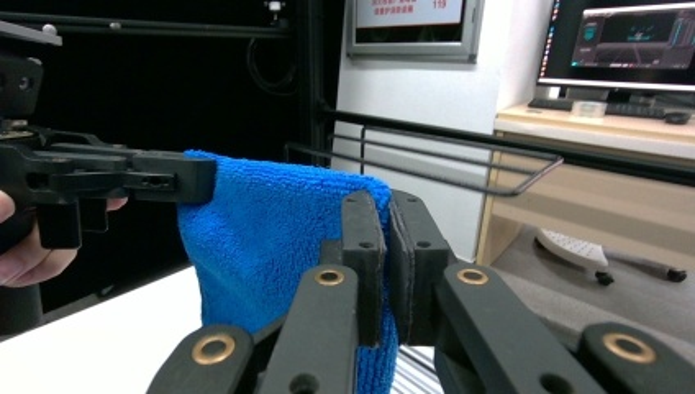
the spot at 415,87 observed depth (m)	1.51
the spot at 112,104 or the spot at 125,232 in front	spot at 112,104
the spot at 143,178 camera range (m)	0.18
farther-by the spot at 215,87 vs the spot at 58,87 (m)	0.35
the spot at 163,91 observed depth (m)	1.24
